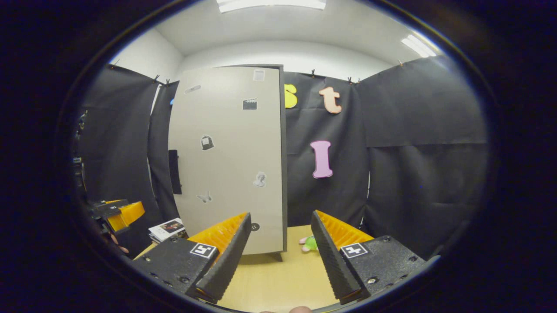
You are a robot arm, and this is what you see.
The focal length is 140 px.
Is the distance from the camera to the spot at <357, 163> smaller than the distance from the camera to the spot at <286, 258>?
No

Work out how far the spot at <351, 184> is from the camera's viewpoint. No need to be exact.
46 inches

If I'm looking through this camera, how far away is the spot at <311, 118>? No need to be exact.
49 inches

